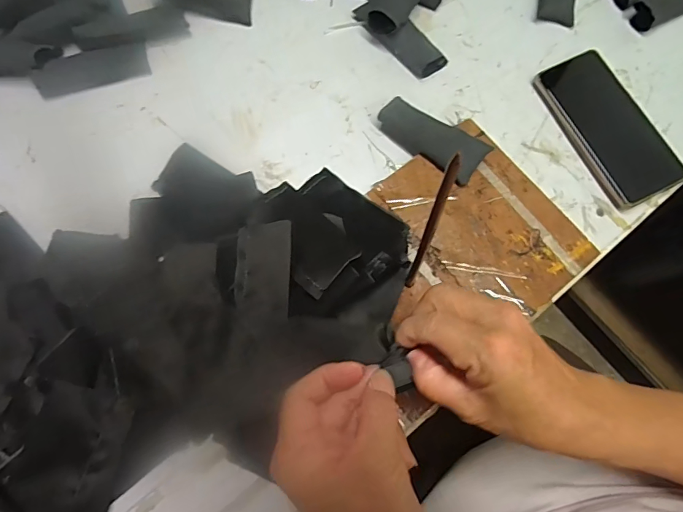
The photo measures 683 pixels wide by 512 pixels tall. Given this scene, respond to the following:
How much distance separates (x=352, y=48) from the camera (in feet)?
1.500

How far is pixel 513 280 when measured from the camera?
1.259 ft

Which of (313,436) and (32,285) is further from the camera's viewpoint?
(32,285)

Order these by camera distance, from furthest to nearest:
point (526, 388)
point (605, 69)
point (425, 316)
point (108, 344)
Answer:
point (605, 69) > point (108, 344) > point (425, 316) > point (526, 388)

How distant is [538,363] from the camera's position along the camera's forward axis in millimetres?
226

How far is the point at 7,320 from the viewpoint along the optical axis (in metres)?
0.368

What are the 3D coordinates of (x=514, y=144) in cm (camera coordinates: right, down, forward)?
(17.3, -11.1, 42.7)

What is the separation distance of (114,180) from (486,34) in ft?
1.329

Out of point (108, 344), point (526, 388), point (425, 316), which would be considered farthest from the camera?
point (108, 344)

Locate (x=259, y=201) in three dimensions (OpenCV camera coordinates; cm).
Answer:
(-7.3, -4.9, 40.0)

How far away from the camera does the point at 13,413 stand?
354mm

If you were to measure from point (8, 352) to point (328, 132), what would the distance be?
1.063 ft

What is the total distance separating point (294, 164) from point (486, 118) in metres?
0.198

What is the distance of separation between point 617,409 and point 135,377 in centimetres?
34.5

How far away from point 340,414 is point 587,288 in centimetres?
88.6

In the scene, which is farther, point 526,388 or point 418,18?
point 418,18

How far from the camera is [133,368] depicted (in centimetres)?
37.0

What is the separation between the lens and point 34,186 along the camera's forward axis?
0.430 metres

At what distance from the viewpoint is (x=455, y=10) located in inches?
18.22

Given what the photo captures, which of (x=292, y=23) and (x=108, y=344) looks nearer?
(x=108, y=344)

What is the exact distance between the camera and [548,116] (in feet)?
1.413

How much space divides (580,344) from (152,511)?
1.045 m

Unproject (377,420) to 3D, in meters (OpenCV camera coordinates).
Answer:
(0.019, 0.084, 0.228)
